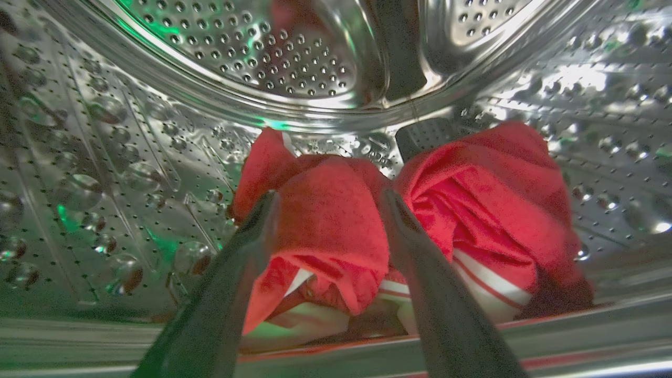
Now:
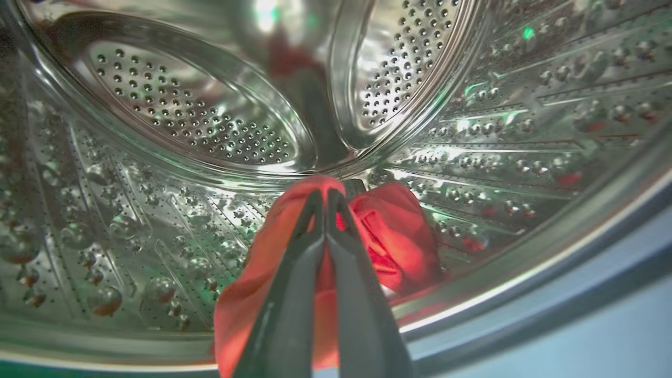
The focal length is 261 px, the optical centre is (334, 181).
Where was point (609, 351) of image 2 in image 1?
out of view
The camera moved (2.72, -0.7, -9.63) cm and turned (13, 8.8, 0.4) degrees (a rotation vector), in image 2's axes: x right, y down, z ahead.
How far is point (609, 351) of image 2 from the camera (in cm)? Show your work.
Match in image 1: out of view, so can't triangulate
Depth by eye ≈ 13.1 cm
